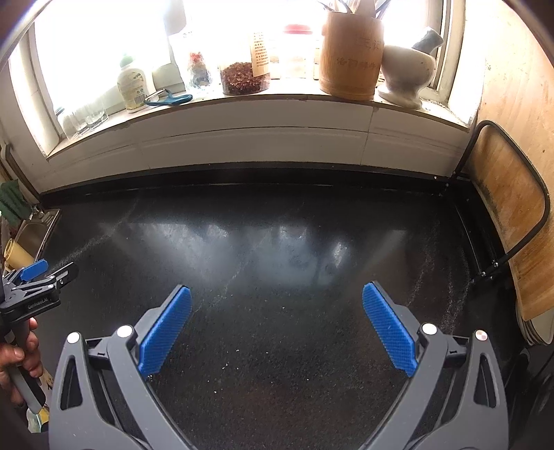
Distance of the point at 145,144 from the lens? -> 13.2 inches
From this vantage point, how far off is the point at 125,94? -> 10.4 inches
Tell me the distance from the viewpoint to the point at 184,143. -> 13.4 inches
